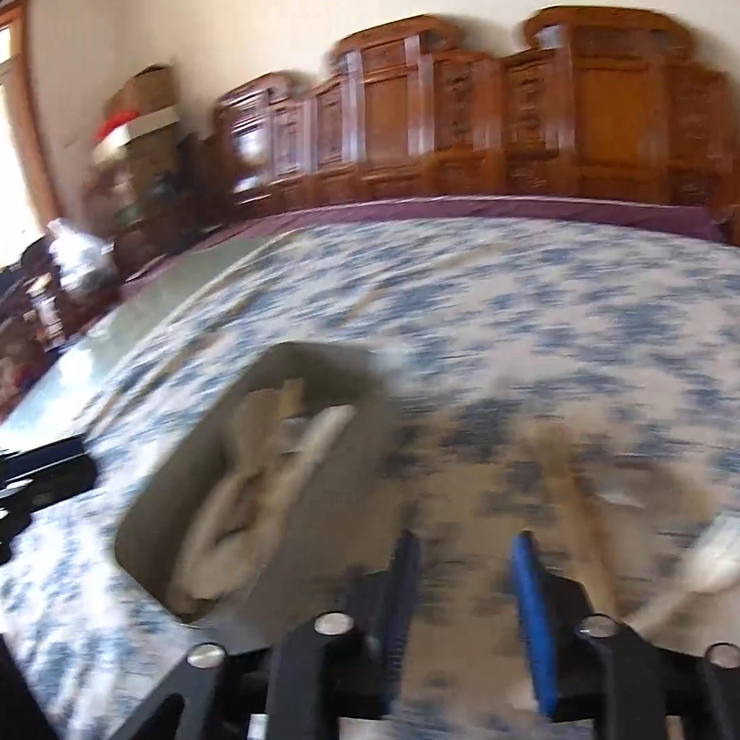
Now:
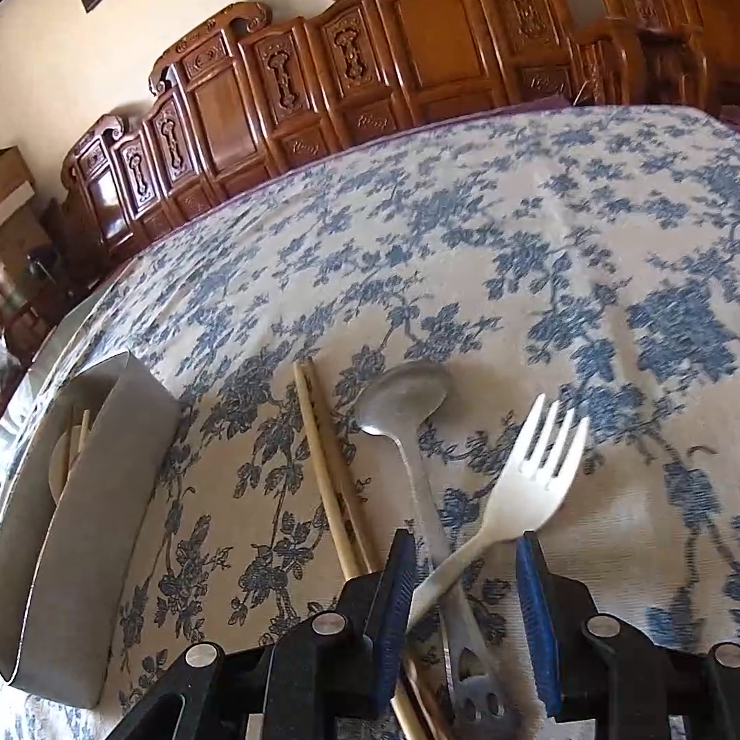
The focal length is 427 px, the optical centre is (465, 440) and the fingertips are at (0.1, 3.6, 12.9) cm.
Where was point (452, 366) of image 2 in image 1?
[665, 470]
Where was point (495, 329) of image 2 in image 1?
[694, 451]
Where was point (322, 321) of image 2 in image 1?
[551, 392]
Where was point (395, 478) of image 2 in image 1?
[624, 537]
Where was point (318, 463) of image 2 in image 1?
[572, 512]
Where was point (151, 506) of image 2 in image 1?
[374, 497]
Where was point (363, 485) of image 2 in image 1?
[601, 536]
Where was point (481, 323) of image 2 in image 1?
[681, 443]
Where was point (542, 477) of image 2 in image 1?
[726, 560]
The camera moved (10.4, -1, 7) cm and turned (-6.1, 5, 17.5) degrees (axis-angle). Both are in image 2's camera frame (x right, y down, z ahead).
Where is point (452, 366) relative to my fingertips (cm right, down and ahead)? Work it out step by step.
Same point in image 1: (665, 470)
Lens distortion: too large to triangulate
Estimated depth ≈ 18.8 cm
Right of the camera = (x - centre x) × depth / focal length = (452 - 465) × 18.8 / 427 = -0.6 cm
Down from the camera = (y - centre y) × depth / focal length = (366 - 440) × 18.8 / 427 = -3.3 cm
From the fingertips = (right, down, depth) - fingertips = (-0.6, -3.3, 18.8) - (0.1, 3.6, 12.9) = (-0.7, -6.9, 5.9) cm
Between the fingers? no
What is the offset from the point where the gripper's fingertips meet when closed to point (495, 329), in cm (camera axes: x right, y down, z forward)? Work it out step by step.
Same point in image 1: (694, 451)
Lens distortion: too large to triangulate
Estimated depth ≈ 19.5 cm
Right of the camera = (x - centre x) × depth / focal length = (495 - 465) × 19.5 / 427 = 1.4 cm
Down from the camera = (y - centre y) × depth / focal length = (329 - 440) × 19.5 / 427 = -5.1 cm
From the fingertips = (right, down, depth) - fingertips = (1.4, -5.1, 19.5) - (0.1, 3.6, 12.9) = (1.3, -8.7, 6.6) cm
Between the fingers? no
